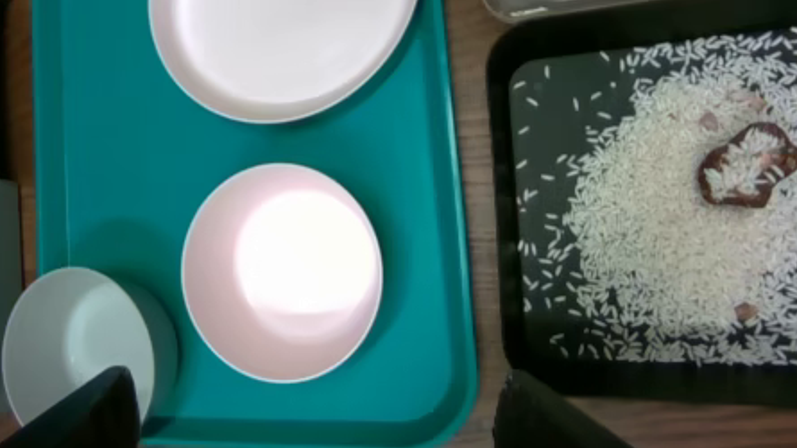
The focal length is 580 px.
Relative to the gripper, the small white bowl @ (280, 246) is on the left.
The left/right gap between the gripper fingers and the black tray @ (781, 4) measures 23 centimeters to the right.
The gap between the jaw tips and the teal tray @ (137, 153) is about 35 centimeters.
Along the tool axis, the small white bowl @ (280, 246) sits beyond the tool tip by 24 centimeters.
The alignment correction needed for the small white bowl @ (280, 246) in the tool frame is 2 centimeters to the left and 11 centimeters down.
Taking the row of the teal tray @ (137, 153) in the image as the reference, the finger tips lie below it.
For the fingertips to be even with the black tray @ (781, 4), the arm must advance 23 centimeters.
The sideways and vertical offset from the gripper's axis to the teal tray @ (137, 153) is 13 centimeters to the left and 8 centimeters down.
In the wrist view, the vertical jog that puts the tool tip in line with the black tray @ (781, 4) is 4 centimeters up.
